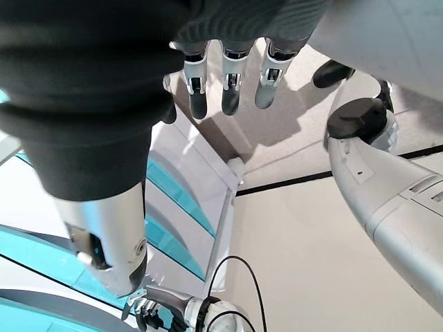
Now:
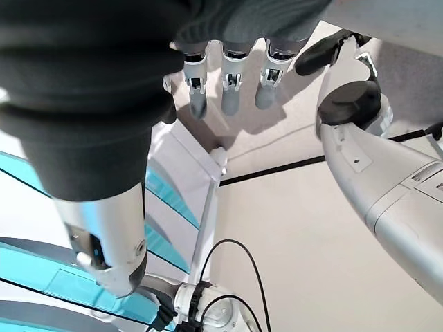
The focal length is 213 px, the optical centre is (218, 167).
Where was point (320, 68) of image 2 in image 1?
[338, 81]
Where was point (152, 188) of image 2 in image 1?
[171, 195]
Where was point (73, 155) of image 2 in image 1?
on the gripper
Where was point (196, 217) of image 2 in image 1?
[212, 225]
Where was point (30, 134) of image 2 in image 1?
on the gripper
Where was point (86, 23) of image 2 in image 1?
on the gripper
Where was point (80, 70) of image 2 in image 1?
on the gripper
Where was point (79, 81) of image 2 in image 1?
on the gripper
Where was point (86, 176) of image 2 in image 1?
on the gripper
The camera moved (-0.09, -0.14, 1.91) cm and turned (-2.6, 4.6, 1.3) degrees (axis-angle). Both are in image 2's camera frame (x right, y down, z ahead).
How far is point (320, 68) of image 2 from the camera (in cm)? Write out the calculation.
Match in image 1: (338, 81)
Lens distortion: small
With the camera's turn undone = (338, 81) rotated by (2.6, -4.6, -1.3) degrees = (316, 71)
Shift in x = 316 - 320 = -4 px, too small to triangulate
Depth by eye ≈ 66.0 cm
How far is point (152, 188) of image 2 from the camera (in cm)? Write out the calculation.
Match in image 1: (171, 195)
Lens distortion: small
With the camera's turn undone = (171, 195) rotated by (2.6, -4.6, -1.3) degrees = (154, 187)
Shift in x = 154 - 152 = 2 px, too small to triangulate
Depth by eye ≈ 53.6 cm
